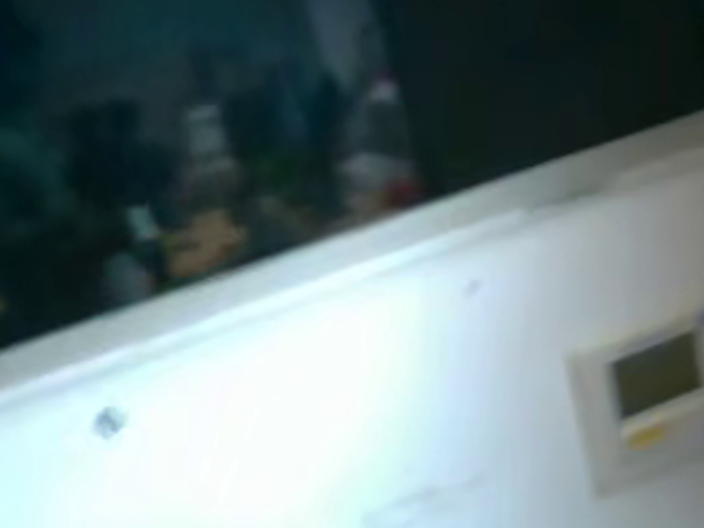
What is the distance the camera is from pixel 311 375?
0.63 meters

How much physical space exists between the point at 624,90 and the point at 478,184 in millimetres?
140

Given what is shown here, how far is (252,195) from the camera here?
648 mm

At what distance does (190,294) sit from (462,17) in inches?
11.33

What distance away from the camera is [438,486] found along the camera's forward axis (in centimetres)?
66.9

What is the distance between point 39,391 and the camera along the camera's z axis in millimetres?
591

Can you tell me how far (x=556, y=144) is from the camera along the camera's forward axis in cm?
69.5

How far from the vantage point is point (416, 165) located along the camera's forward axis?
0.67m

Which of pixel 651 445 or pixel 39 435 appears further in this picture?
pixel 651 445

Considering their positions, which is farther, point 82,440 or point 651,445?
point 651,445

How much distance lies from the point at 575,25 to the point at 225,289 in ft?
1.10

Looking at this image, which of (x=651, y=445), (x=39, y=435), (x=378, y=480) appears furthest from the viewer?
(x=651, y=445)

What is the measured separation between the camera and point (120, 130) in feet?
2.04

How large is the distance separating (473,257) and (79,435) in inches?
12.12

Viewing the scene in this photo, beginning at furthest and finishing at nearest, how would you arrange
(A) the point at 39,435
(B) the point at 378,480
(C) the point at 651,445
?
(C) the point at 651,445 > (B) the point at 378,480 > (A) the point at 39,435

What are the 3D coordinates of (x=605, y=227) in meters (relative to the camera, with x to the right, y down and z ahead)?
(0.192, -0.027, 0.666)

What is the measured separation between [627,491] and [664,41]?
36.4 centimetres

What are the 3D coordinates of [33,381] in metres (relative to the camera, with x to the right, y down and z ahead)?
(-0.217, 0.081, 0.593)

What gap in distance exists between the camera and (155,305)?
627 millimetres

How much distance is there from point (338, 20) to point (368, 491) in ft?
1.15

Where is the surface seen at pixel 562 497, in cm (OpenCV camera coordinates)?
(17.1, 18.9, 69.7)

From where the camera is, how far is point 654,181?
2.199 ft
